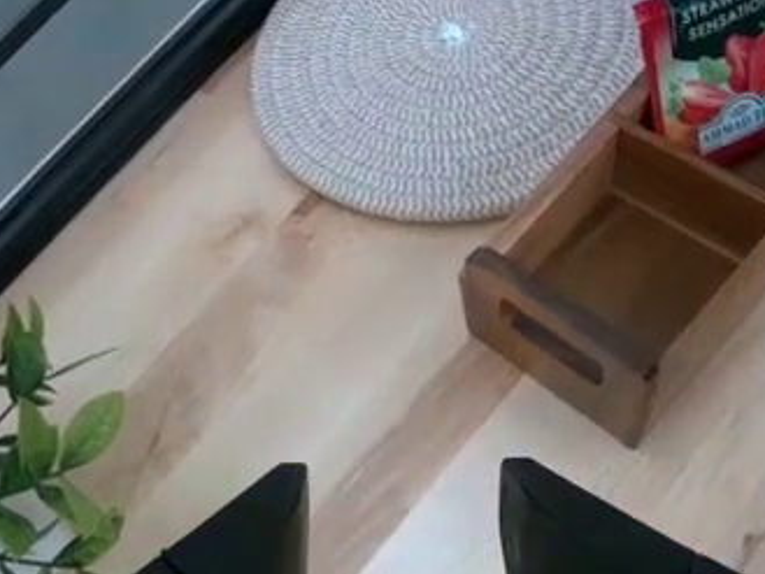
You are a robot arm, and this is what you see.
1. In the camera image, which side of the red strawberry tea packet at pixel (731, 24), left or right, is the one farther from the gripper?
right
2. Would turning the camera left swing it away from or toward the red strawberry tea packet at pixel (731, 24)?
away from
